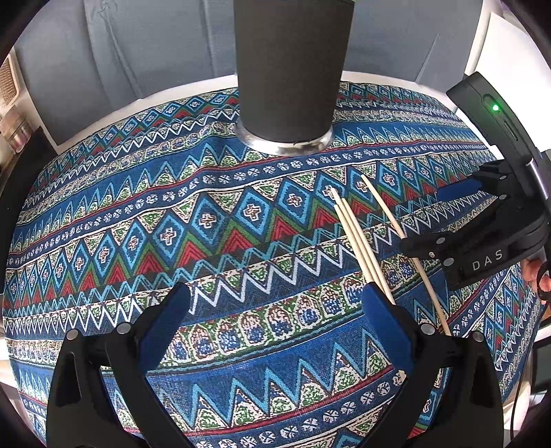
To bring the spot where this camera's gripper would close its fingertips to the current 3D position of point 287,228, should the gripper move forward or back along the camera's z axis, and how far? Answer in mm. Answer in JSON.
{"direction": "forward", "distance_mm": 34}

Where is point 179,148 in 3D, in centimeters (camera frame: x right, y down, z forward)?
(-10.7, -8.7, 21.3)

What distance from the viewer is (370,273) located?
14.4 centimetres

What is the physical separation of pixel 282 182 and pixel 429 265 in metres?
0.157

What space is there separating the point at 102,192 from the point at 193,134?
0.421ft

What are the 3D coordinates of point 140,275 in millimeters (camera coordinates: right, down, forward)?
(-103, 39, 136)

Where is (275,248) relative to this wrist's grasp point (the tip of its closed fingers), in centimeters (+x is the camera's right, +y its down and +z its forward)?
(0.1, -1.7, 2.6)

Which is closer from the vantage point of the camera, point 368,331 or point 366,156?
point 368,331

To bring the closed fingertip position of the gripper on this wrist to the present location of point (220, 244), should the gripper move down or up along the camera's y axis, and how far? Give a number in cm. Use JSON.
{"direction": "up", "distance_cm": 2.0}

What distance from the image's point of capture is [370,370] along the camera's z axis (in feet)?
0.364

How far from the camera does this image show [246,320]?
12.8 centimetres

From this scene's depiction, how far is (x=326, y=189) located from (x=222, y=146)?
11.7 cm

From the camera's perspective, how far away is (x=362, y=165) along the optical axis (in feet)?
0.679

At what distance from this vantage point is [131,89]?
10.19 inches

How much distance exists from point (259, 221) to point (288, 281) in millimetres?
53

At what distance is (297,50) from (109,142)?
0.930ft

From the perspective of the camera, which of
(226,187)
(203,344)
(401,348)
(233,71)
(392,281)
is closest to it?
(401,348)

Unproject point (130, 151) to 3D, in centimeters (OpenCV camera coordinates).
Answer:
(-18.5, -9.4, 21.4)

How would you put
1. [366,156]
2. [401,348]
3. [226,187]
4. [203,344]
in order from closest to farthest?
1. [401,348]
2. [203,344]
3. [226,187]
4. [366,156]

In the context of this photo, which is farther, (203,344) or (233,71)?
(233,71)

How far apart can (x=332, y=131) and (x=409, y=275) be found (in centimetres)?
18.0

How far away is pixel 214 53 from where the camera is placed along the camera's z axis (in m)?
0.267

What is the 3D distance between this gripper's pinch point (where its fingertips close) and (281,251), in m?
0.029

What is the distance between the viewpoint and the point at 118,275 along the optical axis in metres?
0.137

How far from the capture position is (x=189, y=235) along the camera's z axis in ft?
0.512

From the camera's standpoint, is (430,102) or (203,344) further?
(430,102)

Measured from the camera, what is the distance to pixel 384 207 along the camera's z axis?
178mm
